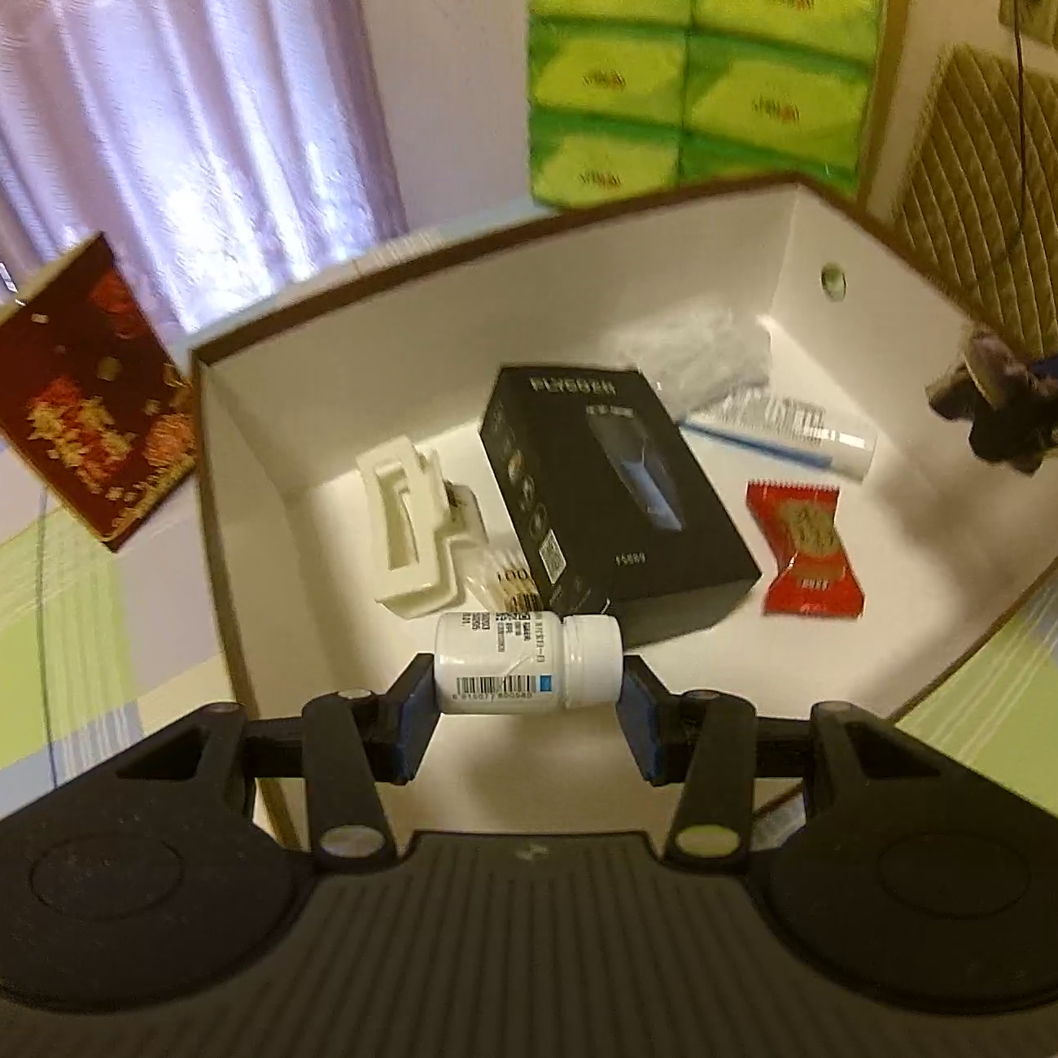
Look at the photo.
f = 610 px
pos of the red sachet relative to cam, x right, y down, z forward, in cm
(12.8, 1.2, 26.0)
Identify the white clip and give its position relative to the camera as x, y, z in cm, using the axes x right, y down, z forward.
(-5.6, 0.4, 27.8)
Give me the signed offset of the white tube from the camera along each of the axes x right, y down, z forward, in cm.
(13.9, -5.0, 30.5)
Provide the 3D position vector of the white pill bottle in the camera's frame, axes x right, y down, z forward, in cm.
(-0.1, 3.4, 14.3)
